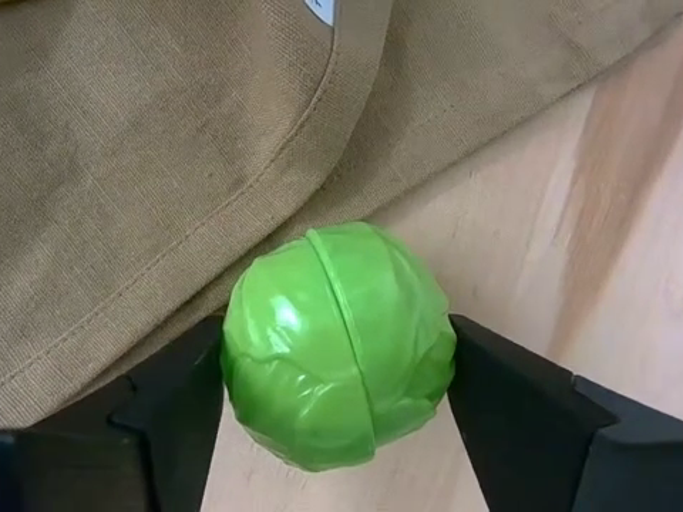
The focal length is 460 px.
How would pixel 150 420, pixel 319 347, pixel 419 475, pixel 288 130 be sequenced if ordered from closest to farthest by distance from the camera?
pixel 150 420 < pixel 319 347 < pixel 288 130 < pixel 419 475

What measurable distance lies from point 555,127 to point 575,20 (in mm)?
27

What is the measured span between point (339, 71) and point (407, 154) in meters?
0.028

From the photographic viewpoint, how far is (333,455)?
0.290ft

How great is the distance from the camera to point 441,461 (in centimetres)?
13.7

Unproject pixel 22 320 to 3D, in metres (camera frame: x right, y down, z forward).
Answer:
(-0.076, 0.015, 0.102)

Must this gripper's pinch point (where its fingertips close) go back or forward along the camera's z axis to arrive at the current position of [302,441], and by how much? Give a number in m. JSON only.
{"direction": "back", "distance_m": 0.023}

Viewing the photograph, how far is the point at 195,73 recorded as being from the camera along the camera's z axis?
0.105 meters

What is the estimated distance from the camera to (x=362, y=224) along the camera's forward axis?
107 mm

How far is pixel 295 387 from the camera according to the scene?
8.6cm

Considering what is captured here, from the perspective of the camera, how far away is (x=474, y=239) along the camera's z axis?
13.1 centimetres

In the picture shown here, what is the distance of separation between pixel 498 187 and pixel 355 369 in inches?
2.87

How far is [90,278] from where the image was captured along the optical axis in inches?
4.18

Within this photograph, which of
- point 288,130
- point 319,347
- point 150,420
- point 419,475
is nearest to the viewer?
point 150,420

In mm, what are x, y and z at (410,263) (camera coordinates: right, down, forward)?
(14, 2, 98)

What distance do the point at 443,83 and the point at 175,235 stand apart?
0.078 metres

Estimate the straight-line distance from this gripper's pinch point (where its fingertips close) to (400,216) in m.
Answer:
0.038

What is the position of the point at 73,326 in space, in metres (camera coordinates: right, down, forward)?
(-0.065, 0.017, 0.106)

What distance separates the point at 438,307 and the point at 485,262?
1.62 inches

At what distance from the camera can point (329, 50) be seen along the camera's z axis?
104mm

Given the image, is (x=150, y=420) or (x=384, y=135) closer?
(x=150, y=420)

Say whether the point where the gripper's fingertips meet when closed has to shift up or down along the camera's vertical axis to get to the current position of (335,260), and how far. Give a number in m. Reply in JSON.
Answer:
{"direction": "up", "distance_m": 0.019}

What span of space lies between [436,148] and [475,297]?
0.043m

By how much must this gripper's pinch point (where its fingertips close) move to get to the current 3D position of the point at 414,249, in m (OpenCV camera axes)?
(0.019, -0.022, 0.018)

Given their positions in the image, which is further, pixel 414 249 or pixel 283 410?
pixel 414 249

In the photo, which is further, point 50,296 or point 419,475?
point 419,475

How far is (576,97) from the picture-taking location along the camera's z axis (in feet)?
0.434
